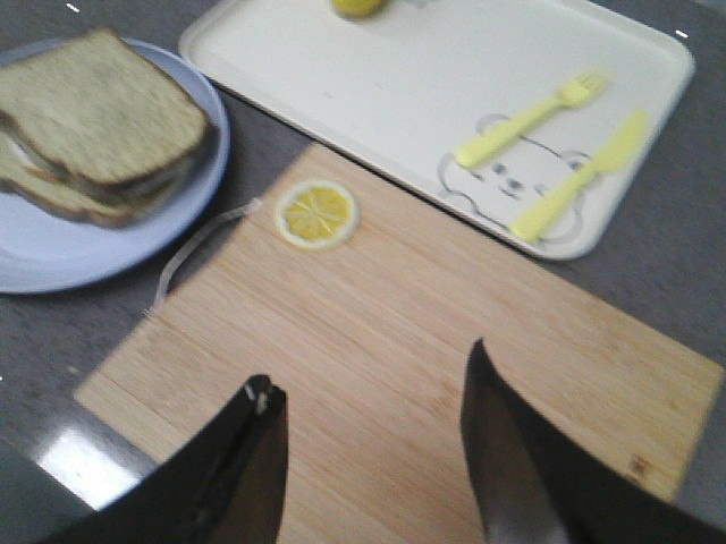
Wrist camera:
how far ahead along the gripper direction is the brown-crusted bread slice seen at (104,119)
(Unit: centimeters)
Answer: 28.7 centimeters
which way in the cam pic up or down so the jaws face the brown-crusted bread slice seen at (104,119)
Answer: Up
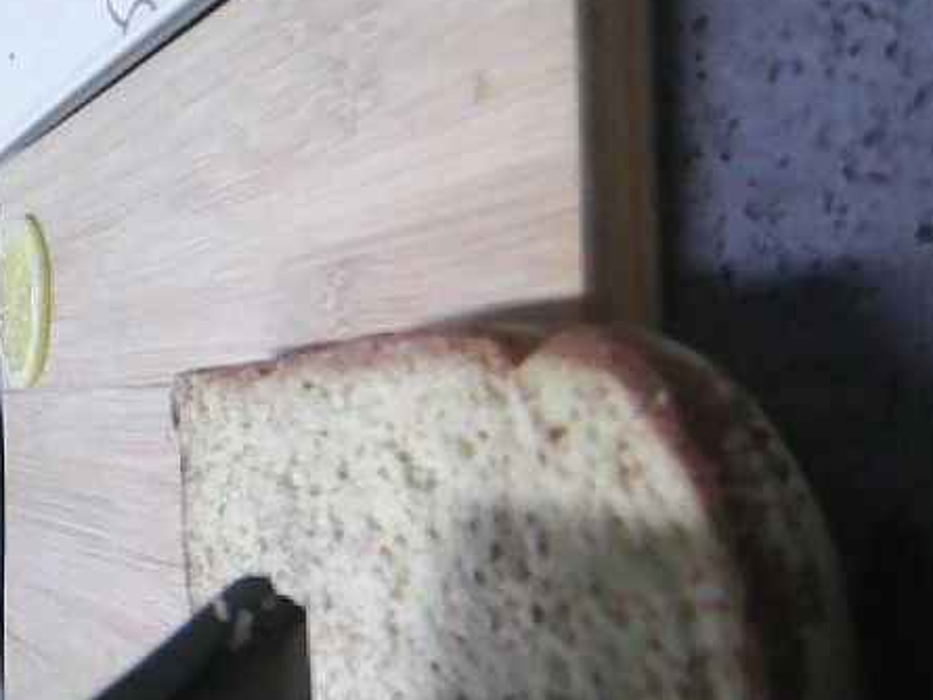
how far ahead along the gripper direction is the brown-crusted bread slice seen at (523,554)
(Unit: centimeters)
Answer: 1.4 centimeters
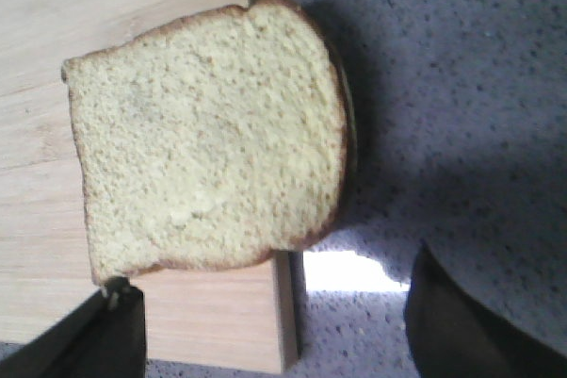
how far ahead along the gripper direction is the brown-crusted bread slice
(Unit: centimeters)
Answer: 10.2 centimeters
